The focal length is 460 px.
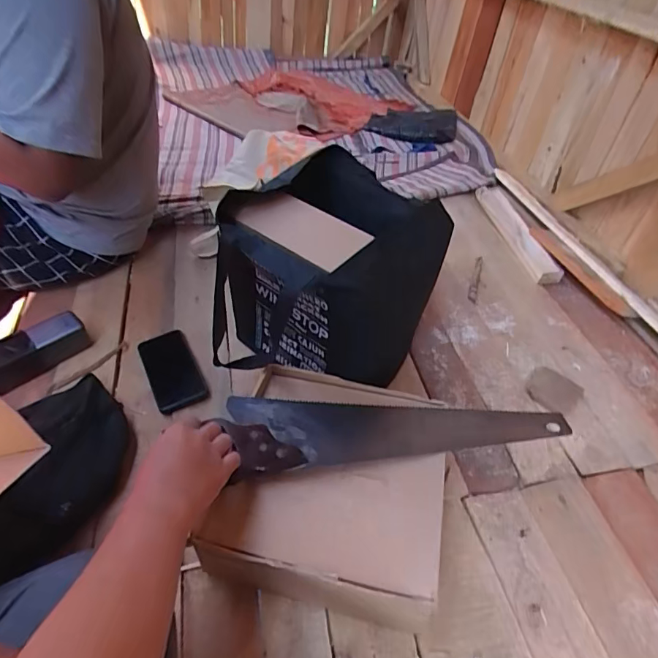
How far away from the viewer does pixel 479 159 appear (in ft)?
4.369

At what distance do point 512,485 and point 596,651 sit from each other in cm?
20.2

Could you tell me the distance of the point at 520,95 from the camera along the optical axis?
51.22 inches

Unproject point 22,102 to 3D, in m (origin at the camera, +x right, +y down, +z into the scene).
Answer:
(-0.418, -0.308, 0.630)

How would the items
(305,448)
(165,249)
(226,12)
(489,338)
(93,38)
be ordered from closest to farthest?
(305,448), (93,38), (489,338), (165,249), (226,12)

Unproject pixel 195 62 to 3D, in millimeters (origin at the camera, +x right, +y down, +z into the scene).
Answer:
(-634, -1267, 2199)

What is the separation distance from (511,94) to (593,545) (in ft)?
4.216

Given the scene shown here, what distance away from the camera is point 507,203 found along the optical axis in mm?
1157

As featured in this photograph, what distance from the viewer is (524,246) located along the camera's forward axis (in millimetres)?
1043

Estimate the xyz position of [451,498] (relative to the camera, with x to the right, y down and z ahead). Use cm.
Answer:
(17.1, 23.6, 64.5)

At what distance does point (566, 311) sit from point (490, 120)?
2.734 feet

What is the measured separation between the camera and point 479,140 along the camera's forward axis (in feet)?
4.494

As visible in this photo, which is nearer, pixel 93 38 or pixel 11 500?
pixel 11 500

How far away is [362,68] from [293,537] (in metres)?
2.128

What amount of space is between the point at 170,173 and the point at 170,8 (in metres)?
1.488

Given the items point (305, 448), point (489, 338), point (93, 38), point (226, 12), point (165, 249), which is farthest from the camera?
point (226, 12)

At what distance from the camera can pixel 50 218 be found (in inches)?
32.16

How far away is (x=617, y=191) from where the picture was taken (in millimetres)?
1003

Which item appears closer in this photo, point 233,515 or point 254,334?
point 233,515

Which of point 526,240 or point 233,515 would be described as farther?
point 526,240

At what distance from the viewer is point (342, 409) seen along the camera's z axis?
0.609 m

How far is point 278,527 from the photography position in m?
0.495

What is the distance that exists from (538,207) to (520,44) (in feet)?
1.595
